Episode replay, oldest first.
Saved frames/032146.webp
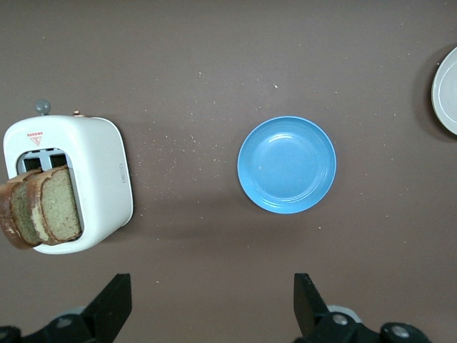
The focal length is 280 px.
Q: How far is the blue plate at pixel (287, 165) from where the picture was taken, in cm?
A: 57.3 centimetres
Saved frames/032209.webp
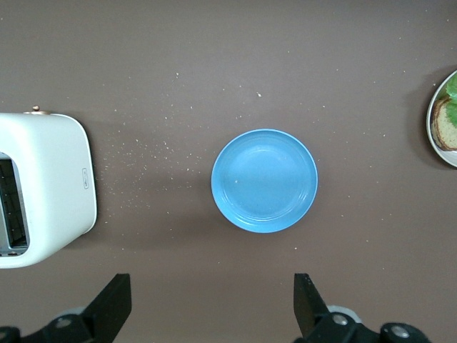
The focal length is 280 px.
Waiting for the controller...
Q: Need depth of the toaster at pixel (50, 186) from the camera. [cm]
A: 39.8 centimetres
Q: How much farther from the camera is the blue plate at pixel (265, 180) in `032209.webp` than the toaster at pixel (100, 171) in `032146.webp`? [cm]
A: 7.6 centimetres
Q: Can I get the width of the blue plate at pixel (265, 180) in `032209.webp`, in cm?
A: 20.0 centimetres
